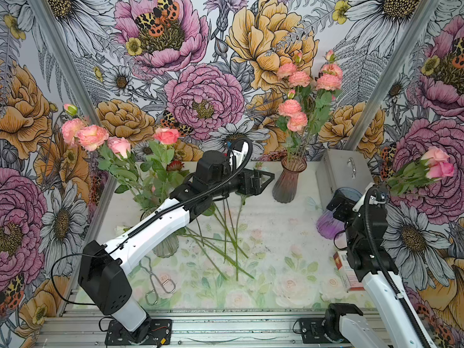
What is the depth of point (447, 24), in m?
0.70
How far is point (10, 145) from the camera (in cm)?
64.9
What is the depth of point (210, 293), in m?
0.83
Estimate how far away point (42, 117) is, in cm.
76.6
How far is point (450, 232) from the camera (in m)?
0.70
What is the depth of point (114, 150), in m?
0.66
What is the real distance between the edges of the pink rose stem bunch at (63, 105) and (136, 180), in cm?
26.1
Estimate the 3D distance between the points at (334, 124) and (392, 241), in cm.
54.7
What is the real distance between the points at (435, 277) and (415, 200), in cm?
24.6
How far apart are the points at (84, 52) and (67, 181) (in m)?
0.47
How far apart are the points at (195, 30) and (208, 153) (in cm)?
51.4
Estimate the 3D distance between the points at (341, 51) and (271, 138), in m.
0.44
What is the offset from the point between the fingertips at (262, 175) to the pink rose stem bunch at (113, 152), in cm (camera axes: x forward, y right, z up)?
-4.9, -42.4, 6.0
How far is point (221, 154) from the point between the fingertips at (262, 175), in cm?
18.7
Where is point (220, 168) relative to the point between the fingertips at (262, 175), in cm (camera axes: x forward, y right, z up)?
-14.5, -12.6, 1.1
